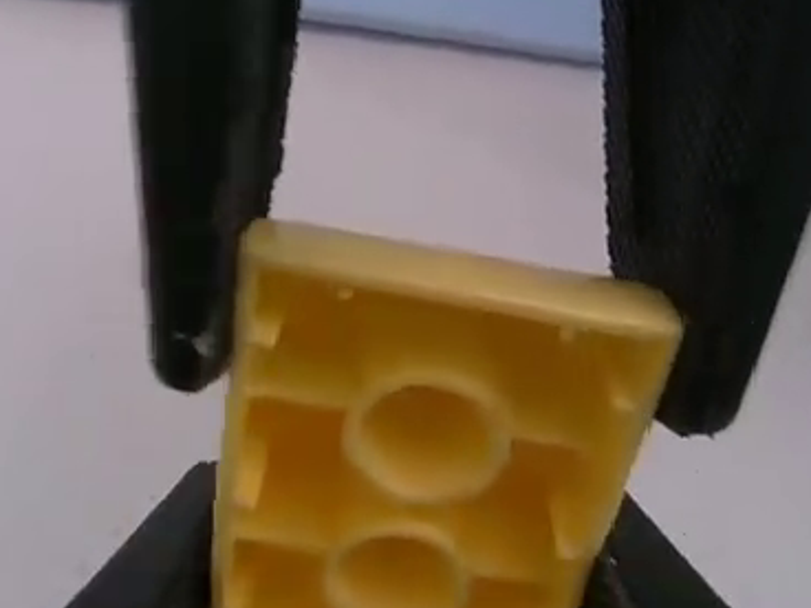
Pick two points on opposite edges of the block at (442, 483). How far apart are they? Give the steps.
Actual span ≈ 3.1 cm
Edges: (223, 454), (618, 508)
Span in the image = √((618 - 223)² + (508 - 454)²) = 399 px
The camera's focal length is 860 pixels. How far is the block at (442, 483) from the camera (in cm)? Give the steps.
Depth = focal length × actual span / span in the image = 860 × 3.1 / 399 = 6.7 cm
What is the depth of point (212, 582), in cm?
7.5
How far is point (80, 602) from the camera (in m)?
0.06
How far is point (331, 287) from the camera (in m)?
0.06
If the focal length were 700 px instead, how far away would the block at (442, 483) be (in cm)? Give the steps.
Depth = focal length × actual span / span in the image = 700 × 3.1 / 399 = 5.4 cm
